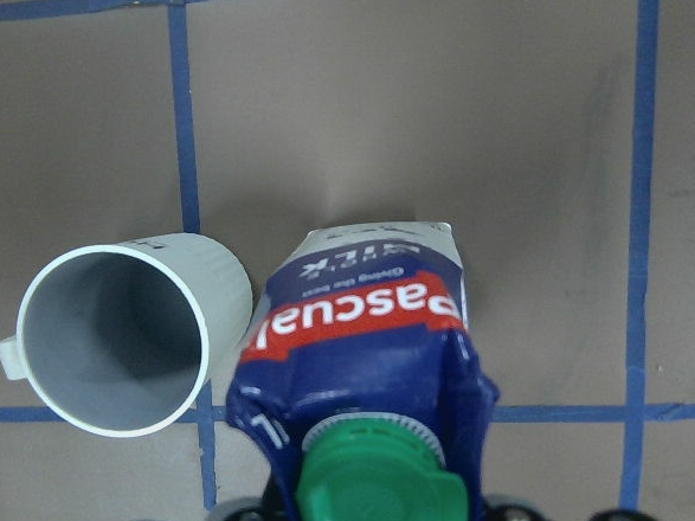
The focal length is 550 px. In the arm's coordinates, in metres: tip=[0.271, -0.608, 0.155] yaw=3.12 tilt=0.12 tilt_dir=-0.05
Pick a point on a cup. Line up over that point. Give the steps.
Cup: at (124, 325)
Where the gripper would land: (373, 350)
Gap right in the picture ≈ -0.140 m
Gap up in the picture ≈ 0.017 m
Picture right, in the arm's axes = (cos(yaw), sin(yaw)) = (cos(3.12), sin(3.12)) = (-1.000, 0.022)
Picture up, in the arm's axes = (-sin(yaw), cos(yaw)) = (-0.022, -1.000)
Move = gap right × picture right + gap up × picture up = -0.140 × (-1.000, 0.022) + 0.017 × (-0.022, -1.000) = (0.140, -0.020) m
New position = tip + move = (0.271, -0.608) + (0.140, -0.020) = (0.411, -0.628) m
Distance to move = √(0.140² + (-0.020)²) = 0.141 m
Lined up before moving (within 0.02 m)? 0.141 ≥ 0.02, so no
